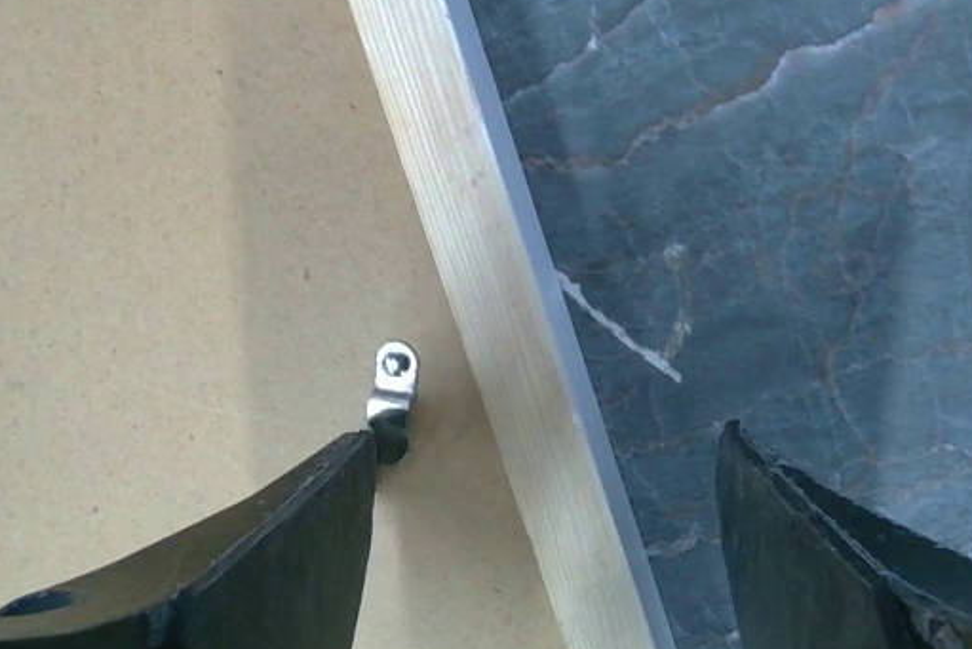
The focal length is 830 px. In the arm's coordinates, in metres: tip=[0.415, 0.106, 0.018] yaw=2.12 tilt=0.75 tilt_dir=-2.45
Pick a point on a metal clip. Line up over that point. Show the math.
Metal clip: at (394, 394)
Where the gripper would land: (544, 447)
Error right in the picture ≈ -0.028 m
Error up in the picture ≈ 0.009 m
Picture right, in the arm's axes = (cos(yaw), sin(yaw)) = (cos(2.12), sin(2.12)) = (-0.522, 0.853)
Picture up, in the arm's axes = (-sin(yaw), cos(yaw)) = (-0.853, -0.522)
Move = error right × picture right + error up × picture up = -0.028 × (-0.522, 0.853) + 0.009 × (-0.853, -0.522) = (0.007, -0.029) m
New position = tip + move = (0.415, 0.106) + (0.007, -0.029) = (0.422, 0.077) m
Distance to move = √(0.007² + (-0.029)²) = 0.030 m
Lined up before the move (within 0.02 m)? 0.030 ≥ 0.02, so no
